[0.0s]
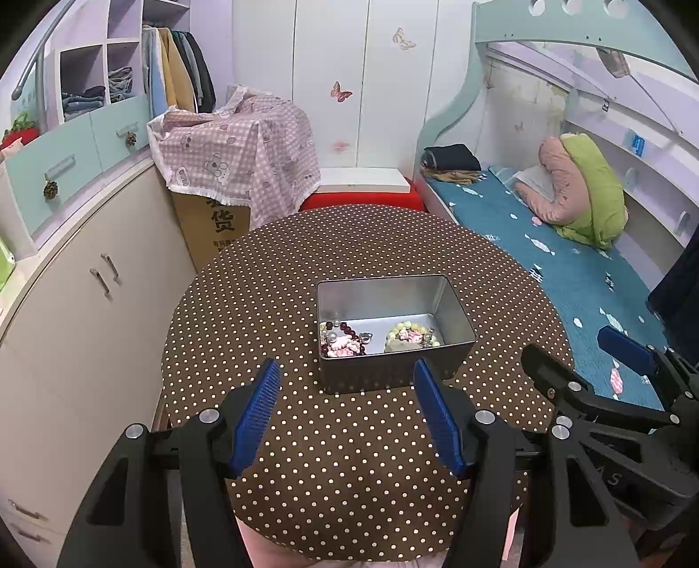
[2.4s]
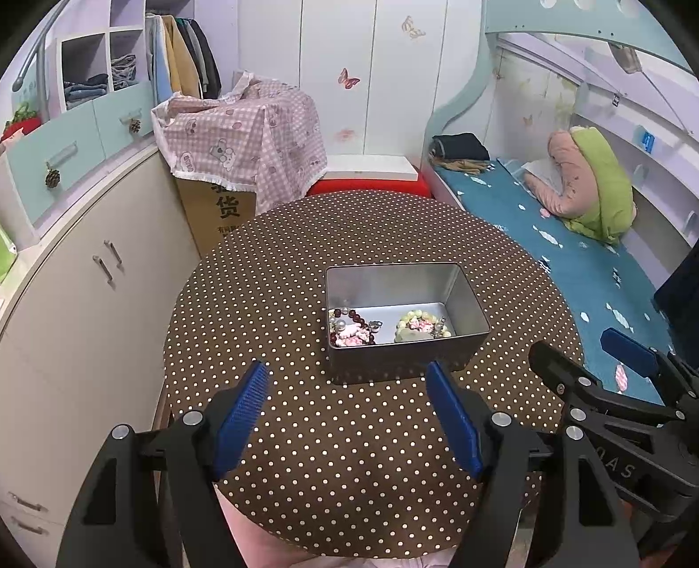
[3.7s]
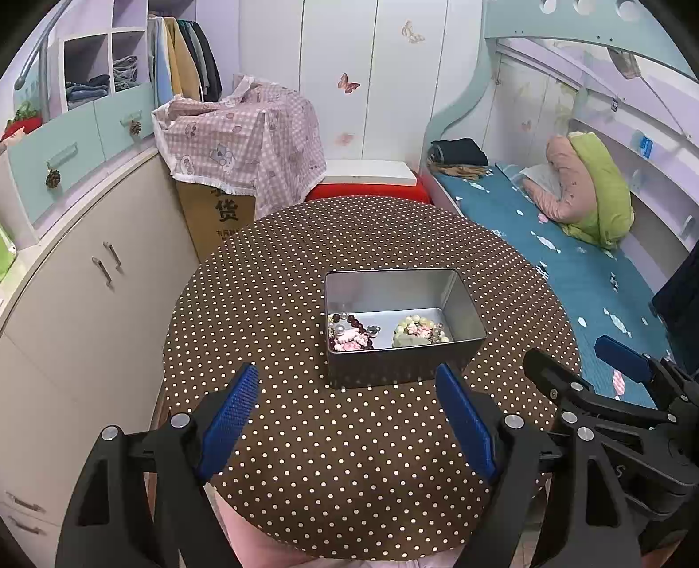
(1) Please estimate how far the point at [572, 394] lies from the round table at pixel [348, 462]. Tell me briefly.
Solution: Looks like 0.187 meters.
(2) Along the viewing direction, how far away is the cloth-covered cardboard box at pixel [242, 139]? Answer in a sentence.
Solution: That's 0.795 meters.
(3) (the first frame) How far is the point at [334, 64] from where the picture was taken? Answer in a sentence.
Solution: It's about 1.187 meters away.
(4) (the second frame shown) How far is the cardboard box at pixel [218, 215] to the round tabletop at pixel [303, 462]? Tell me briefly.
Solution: 1.098 meters
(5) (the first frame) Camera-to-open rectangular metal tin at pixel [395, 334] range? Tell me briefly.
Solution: 0.305 meters from the camera.
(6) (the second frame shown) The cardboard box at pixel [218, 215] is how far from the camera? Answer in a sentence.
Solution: The depth is 1.051 meters.
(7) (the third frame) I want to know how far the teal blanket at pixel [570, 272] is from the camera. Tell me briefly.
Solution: 0.866 meters or so.
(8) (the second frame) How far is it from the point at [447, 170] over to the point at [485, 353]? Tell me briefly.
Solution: Around 1.388 meters.
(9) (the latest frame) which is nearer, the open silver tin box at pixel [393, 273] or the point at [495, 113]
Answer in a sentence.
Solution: The closer one is the open silver tin box at pixel [393, 273].
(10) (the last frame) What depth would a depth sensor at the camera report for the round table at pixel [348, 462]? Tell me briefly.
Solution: 0.201 meters, roughly.
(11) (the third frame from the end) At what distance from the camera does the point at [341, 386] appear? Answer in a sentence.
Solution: It's 0.248 meters away.
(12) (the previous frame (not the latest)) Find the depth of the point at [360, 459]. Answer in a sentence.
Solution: The depth is 0.201 meters.
